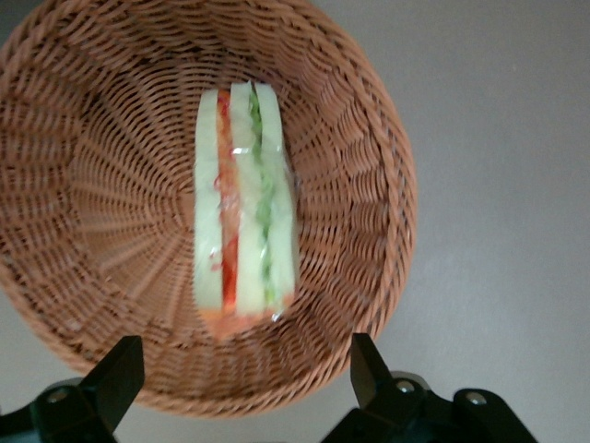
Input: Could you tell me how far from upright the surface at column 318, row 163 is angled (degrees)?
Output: Roughly 82 degrees.
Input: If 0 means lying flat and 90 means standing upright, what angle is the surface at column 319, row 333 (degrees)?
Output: Roughly 55 degrees.
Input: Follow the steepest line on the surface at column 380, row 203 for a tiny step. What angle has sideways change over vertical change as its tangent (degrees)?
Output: Roughly 24 degrees.
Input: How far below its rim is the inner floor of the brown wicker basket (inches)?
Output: Roughly 1.8 in.
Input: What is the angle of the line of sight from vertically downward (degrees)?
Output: Roughly 12 degrees.
